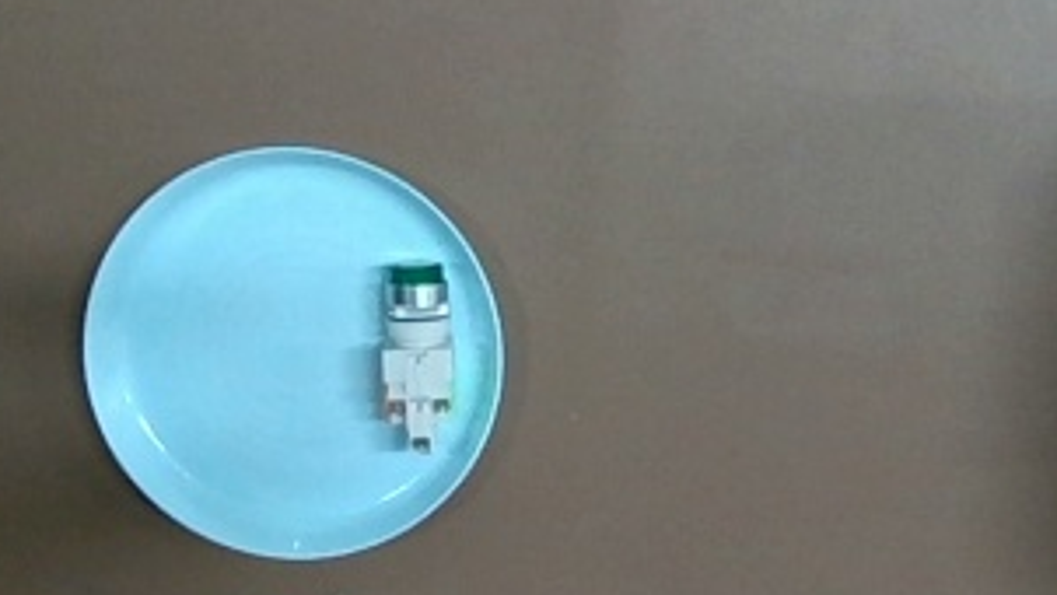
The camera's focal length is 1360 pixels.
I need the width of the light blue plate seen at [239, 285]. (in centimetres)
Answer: 18.5 cm.
